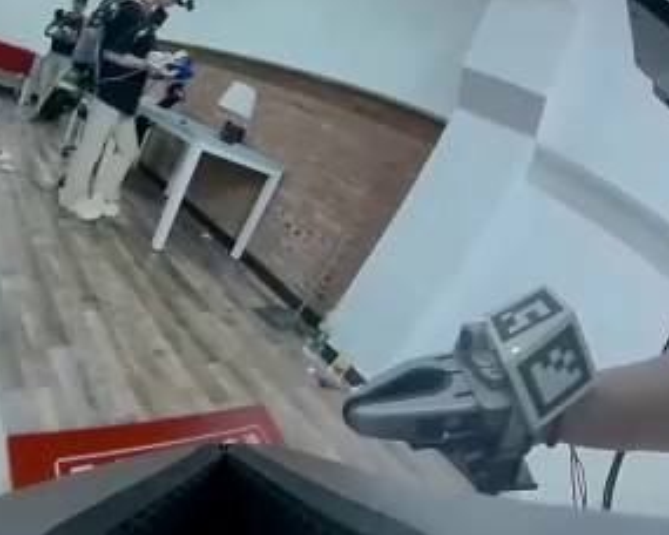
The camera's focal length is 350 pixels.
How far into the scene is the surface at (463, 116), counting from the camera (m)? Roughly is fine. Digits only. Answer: 1.7
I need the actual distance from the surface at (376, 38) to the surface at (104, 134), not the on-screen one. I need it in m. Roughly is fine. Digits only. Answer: 1.7
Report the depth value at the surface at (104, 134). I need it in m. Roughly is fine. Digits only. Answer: 1.6
